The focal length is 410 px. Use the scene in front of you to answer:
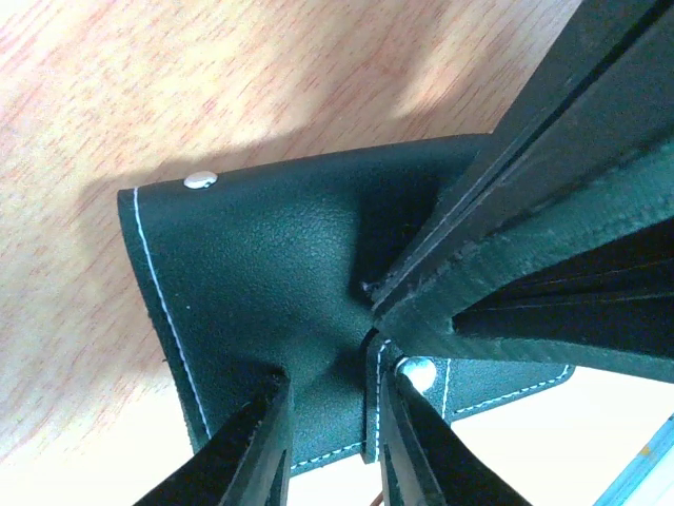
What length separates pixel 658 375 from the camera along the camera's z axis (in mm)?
66

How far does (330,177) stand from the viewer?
8.5 centimetres

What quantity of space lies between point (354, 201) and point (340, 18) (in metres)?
0.041

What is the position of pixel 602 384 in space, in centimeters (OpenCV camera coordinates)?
(10.2, 5.1, 15.5)

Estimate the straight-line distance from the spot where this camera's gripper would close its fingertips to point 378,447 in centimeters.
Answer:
2.3

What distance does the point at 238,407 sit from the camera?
9.2 cm

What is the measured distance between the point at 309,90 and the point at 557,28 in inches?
2.75

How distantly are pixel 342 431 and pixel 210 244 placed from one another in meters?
0.059

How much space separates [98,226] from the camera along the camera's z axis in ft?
0.283

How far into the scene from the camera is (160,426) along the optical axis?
0.339ft

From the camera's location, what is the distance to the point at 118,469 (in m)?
0.103

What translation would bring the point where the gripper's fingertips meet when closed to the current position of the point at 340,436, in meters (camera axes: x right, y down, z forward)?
(0.001, 0.014, 0.009)

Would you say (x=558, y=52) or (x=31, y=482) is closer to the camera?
(x=558, y=52)

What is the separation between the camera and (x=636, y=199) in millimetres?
43

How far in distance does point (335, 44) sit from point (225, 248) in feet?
0.168

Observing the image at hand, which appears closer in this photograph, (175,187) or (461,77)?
(175,187)

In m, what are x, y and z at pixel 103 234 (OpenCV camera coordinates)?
(-0.049, -0.003, 0.087)

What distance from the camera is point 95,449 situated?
3.93 inches

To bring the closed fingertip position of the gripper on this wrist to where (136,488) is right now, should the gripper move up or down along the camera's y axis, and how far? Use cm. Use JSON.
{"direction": "down", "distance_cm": 2.8}

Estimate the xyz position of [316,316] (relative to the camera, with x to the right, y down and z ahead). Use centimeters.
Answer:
(-0.4, 1.5, 9.1)

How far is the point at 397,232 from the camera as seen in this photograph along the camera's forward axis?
9.1 cm

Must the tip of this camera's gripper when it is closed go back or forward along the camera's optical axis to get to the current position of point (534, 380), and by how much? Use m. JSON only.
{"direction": "forward", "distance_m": 0.021}

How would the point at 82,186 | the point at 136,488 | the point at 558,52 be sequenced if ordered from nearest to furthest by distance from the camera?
the point at 558,52 < the point at 82,186 < the point at 136,488

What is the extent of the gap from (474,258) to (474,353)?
0.091 feet

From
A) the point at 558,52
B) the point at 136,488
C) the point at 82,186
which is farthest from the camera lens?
the point at 136,488

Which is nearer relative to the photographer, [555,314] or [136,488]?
[555,314]
